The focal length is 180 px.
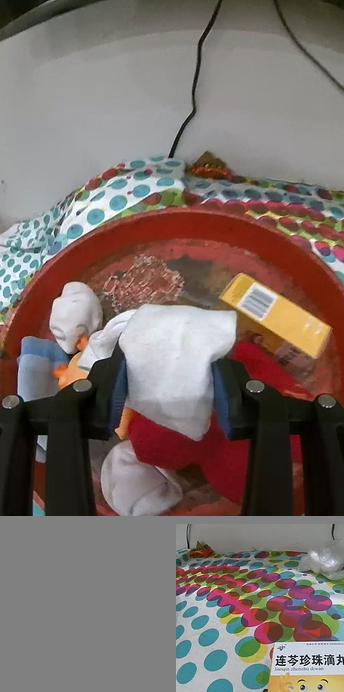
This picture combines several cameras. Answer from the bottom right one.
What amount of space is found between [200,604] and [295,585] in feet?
0.441

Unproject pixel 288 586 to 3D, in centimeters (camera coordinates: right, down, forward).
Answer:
(3.6, -2.8, 23.2)

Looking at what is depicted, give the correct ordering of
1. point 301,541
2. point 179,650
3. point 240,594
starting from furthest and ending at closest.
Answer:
point 301,541
point 240,594
point 179,650

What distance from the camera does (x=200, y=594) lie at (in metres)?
0.269

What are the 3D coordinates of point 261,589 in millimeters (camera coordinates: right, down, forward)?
(1, -24, 240)

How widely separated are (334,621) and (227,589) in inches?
6.18

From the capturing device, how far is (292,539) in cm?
31.1

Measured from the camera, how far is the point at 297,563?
284mm

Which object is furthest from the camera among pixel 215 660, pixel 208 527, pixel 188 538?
pixel 188 538

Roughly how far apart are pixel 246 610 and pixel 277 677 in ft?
0.385

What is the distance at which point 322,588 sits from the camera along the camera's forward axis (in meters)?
0.216

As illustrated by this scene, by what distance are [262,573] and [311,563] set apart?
0.259 ft

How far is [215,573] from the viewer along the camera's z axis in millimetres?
315

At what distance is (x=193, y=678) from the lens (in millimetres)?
151

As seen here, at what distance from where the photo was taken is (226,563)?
1.123ft

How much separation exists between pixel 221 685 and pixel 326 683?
3.50 inches

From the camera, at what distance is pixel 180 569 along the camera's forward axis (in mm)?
381

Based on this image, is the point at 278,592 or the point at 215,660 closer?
the point at 215,660

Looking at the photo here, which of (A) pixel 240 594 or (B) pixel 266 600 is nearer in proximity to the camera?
(B) pixel 266 600

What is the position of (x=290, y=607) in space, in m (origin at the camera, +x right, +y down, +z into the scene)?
(0.033, 0.000, 0.198)

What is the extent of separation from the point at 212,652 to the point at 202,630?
0.041 metres

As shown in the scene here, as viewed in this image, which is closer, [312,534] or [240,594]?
[240,594]

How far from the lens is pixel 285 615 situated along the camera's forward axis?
189 millimetres
